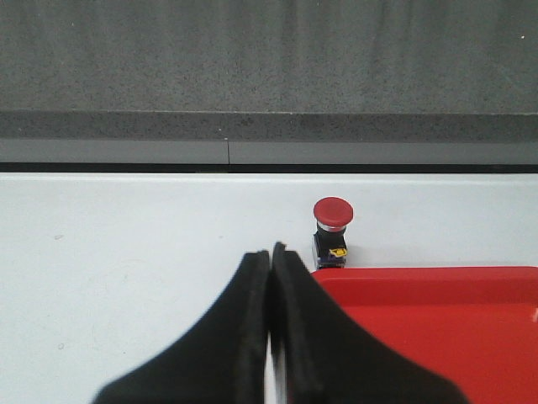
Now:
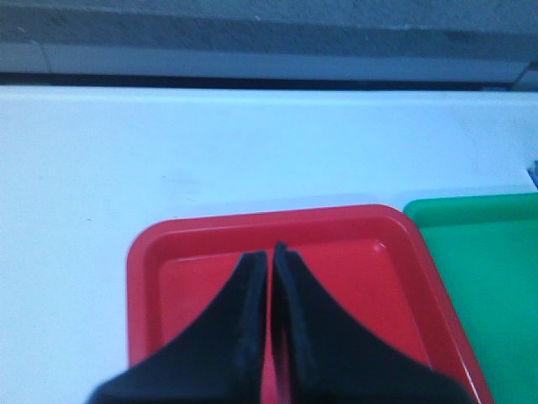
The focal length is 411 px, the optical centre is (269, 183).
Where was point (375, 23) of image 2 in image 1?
[508, 111]
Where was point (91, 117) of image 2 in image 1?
[259, 196]
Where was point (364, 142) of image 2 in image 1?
[508, 220]
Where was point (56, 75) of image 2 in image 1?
[234, 166]
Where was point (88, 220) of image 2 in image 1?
hidden
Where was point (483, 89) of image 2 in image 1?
out of view
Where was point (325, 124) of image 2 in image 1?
[465, 204]
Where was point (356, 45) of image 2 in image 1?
[491, 130]
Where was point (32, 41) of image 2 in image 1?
[224, 138]
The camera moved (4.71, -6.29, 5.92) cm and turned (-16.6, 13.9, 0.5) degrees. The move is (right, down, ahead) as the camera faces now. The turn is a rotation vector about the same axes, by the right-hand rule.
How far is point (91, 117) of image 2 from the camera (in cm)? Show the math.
In image 1: (259, 196)
Lens distortion: small
Without the rotation = (259, 196) rotated by (16.6, -13.9, -0.5) degrees = (153, 73)
Parallax in x = 153 - 91 = 62 px
Pixels from centre = 153 - 269 = -116 px
Depth = (focal length × move right - pixels from centre × move ahead) / parallax = (411 × 4.71 - (-116) × 5.92) / 62 = (1935.81 - (-686.72)) / 62 = 2622.53 / 62 = 42.3 cm
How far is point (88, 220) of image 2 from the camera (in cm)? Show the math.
In image 1: hidden, so can't triangulate
Estimated depth ≈ 36.7 cm
